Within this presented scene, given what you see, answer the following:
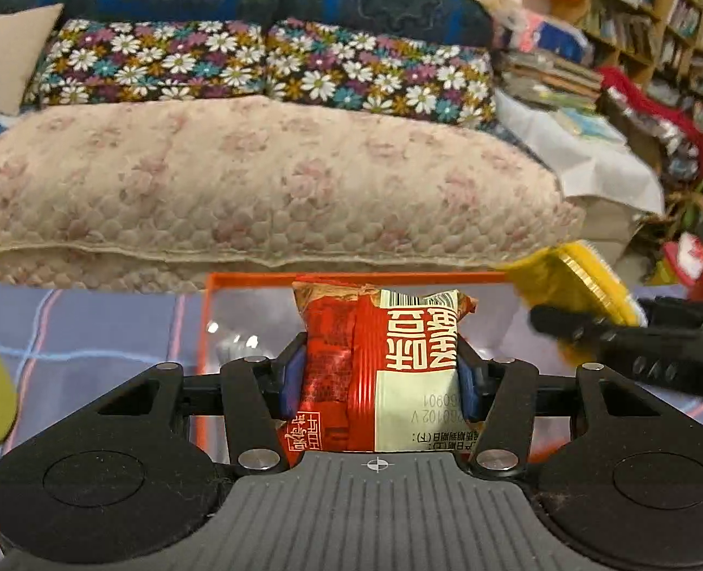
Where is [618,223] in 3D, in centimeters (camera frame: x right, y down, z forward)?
(78.0, -16.8, 99.2)

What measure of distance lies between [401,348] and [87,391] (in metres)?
0.292

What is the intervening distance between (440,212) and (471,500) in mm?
764

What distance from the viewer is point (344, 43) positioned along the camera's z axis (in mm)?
1093

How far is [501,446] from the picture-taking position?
0.216ft

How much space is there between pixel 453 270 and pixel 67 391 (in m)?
0.756

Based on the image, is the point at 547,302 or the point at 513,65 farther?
the point at 513,65

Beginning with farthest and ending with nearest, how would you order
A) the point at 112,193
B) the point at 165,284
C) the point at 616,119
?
the point at 616,119 > the point at 165,284 > the point at 112,193

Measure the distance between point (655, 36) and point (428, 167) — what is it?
176.3 centimetres

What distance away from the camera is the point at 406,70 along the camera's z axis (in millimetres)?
1113

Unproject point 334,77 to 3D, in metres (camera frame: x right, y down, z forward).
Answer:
(-0.055, -0.588, 1.048)

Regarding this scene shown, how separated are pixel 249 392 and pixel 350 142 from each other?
818 millimetres

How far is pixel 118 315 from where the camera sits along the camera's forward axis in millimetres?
349

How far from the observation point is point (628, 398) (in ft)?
0.250

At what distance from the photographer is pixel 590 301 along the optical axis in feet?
0.656

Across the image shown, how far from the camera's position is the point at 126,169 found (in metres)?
0.622

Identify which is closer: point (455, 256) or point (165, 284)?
point (165, 284)

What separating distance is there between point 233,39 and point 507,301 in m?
1.115

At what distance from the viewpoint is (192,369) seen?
32.6cm

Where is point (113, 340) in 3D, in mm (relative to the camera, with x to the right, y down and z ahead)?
(-220, 55, 326)

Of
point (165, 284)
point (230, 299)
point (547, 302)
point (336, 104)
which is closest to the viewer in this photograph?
point (547, 302)

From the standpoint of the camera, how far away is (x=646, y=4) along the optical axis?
1246mm

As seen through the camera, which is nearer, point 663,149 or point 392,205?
point 392,205
